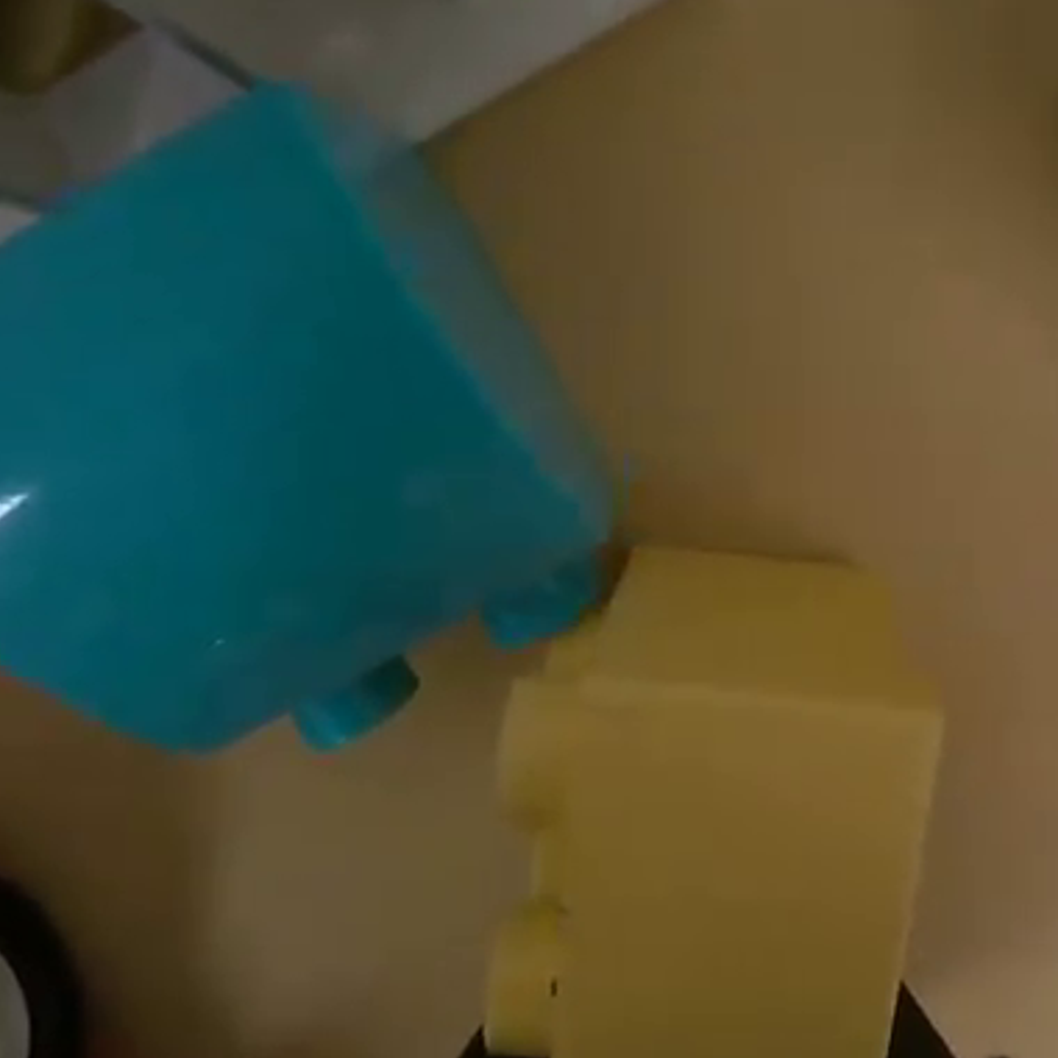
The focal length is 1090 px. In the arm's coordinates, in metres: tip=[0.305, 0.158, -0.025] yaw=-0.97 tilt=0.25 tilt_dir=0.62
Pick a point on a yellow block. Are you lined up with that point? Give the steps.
Yellow block: at (736, 895)
Where the gripper would land: (697, 992)
Gap right in the image ≈ 0.003 m
Gap up in the image ≈ 0.025 m
Image right, in the arm's axes = (cos(yaw), sin(yaw)) = (cos(-0.97), sin(-0.97)) = (0.565, -0.825)
Image up, in the arm's axes = (-sin(yaw), cos(yaw)) = (0.825, 0.565)
Move = gap right * image right + gap up * image up = 0.003 * (0.565, -0.825) + 0.025 * (0.825, 0.565) = (0.022, 0.012) m
New position = tip + move = (0.305, 0.158) + (0.022, 0.012) = (0.327, 0.170) m
Length of the move = sqrt(0.022^2 + 0.012^2) = 0.025 m
Lined up (within 0.02 m)? 0.025 >= 0.02, so no
